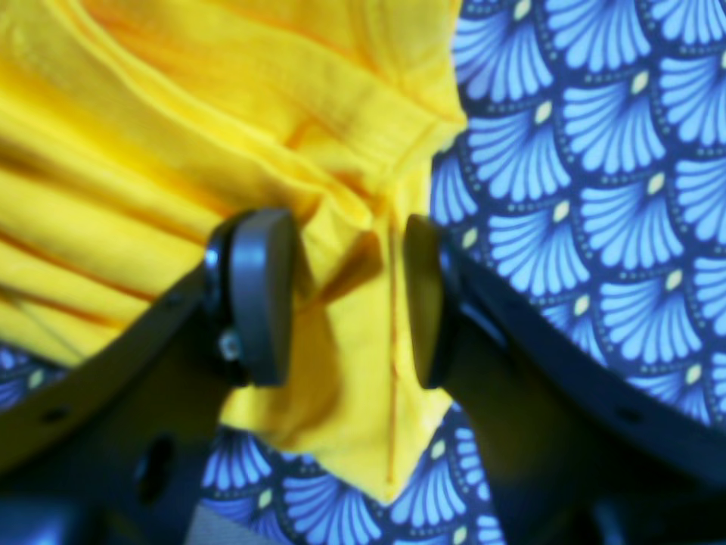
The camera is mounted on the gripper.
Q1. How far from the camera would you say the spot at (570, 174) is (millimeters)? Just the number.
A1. 119

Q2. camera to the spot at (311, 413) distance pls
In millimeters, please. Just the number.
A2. 113

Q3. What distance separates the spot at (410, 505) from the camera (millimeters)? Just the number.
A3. 126

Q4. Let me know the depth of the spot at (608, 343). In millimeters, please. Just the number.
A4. 124

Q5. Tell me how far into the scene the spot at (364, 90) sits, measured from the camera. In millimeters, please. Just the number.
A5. 104

